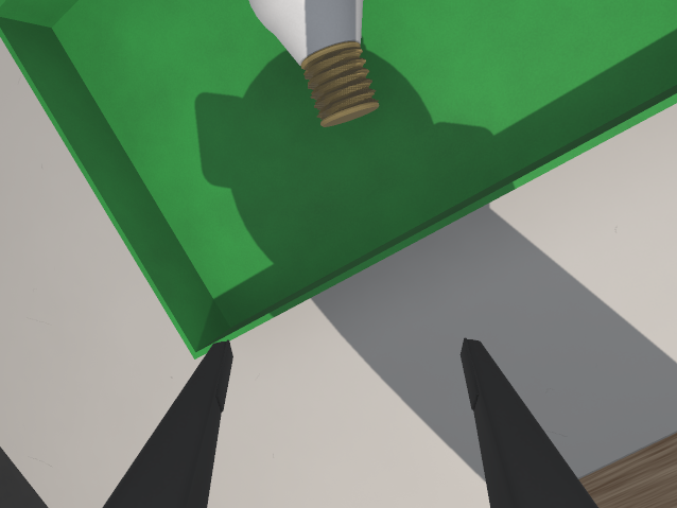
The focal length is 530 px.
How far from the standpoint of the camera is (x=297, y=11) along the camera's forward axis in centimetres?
19.2

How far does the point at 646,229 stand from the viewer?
0.700 feet

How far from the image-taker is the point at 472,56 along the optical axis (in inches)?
8.50

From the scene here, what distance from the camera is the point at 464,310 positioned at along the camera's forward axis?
0.801 feet

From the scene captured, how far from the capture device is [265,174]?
25.6cm

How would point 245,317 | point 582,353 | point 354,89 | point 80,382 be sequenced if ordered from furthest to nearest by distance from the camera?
1. point 80,382
2. point 245,317
3. point 582,353
4. point 354,89

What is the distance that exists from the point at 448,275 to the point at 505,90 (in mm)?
83

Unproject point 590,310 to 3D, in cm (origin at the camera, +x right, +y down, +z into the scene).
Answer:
(10.9, 2.4, 22.7)

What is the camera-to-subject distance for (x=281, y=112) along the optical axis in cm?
24.7

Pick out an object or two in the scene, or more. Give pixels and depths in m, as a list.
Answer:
- bulb [324,52]: 0.198 m
- tray [299,192]: 0.253 m

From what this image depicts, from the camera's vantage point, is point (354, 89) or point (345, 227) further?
point (345, 227)

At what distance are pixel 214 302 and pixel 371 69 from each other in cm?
14.4

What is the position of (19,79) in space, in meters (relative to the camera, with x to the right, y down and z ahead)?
(-0.178, -0.098, 0.293)

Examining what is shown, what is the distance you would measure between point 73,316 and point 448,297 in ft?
0.74

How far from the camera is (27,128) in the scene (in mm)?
299

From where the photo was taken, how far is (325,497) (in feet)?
0.96

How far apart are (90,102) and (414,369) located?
21.5 centimetres

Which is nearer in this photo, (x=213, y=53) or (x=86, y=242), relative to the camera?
(x=213, y=53)
